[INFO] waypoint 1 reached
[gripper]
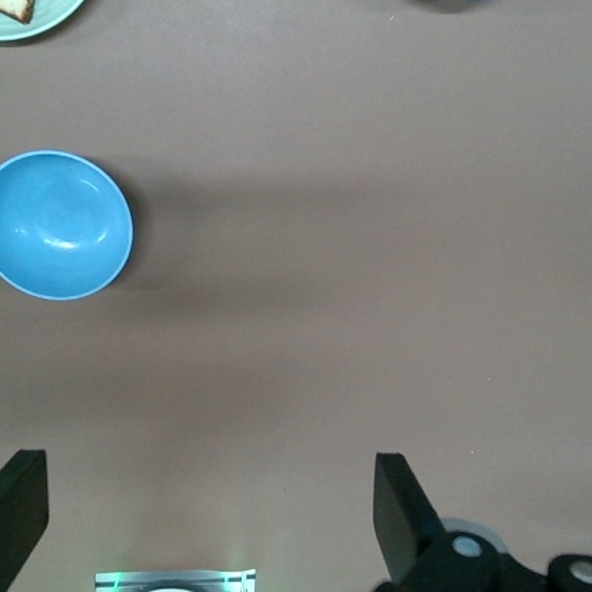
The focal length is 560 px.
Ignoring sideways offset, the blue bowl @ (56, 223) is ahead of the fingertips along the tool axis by 369 millimetres.
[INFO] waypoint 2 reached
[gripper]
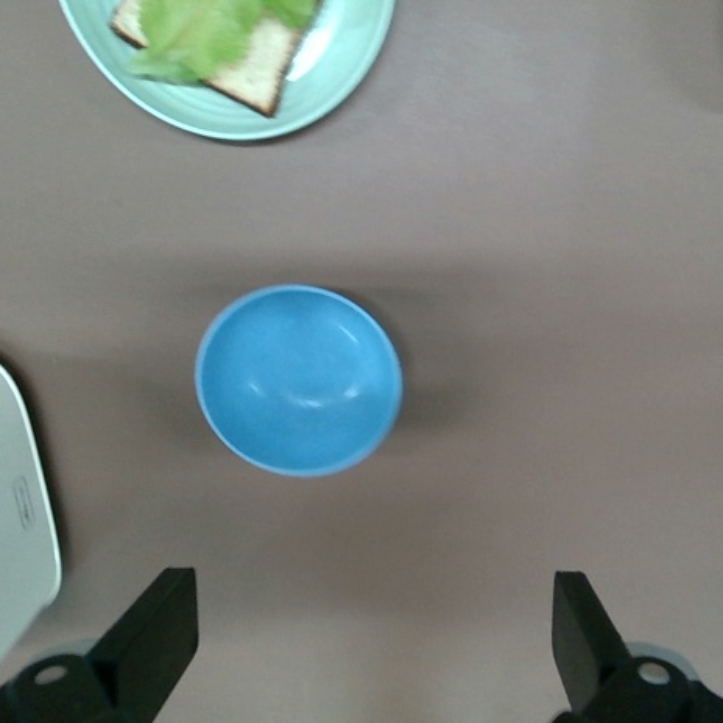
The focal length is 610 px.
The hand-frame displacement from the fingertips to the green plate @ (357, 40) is 28 millimetres to the left, 244 millimetres up and 241 millimetres forward.
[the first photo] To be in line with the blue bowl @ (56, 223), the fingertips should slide 174 millimetres to the left.
